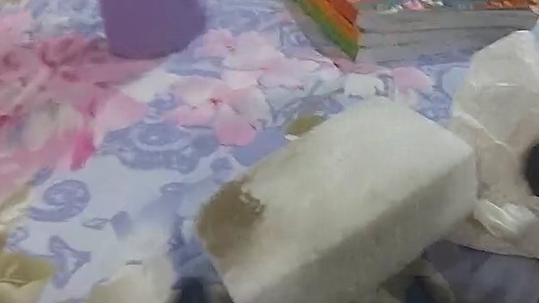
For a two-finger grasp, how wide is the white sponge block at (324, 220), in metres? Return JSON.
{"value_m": 0.050}
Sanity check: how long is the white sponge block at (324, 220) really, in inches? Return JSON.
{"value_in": 3.0}
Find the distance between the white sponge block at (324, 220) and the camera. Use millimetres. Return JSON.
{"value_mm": 108}
